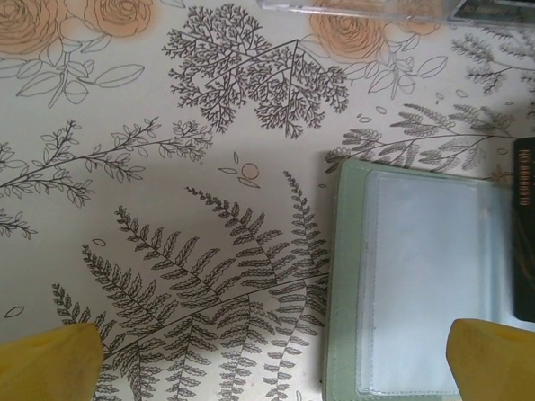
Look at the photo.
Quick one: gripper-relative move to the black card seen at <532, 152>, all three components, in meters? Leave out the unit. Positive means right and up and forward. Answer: (0.122, 0.025, 0.089)
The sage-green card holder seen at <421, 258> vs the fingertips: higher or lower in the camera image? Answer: higher
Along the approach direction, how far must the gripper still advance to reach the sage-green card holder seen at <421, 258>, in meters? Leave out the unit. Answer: 0.070
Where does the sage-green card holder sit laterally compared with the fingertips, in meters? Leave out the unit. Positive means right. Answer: 0.071
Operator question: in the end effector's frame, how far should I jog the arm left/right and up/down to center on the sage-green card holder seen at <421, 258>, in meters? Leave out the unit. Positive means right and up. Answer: (0.071, -0.022)
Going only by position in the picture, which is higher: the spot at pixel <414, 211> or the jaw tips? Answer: the spot at pixel <414, 211>
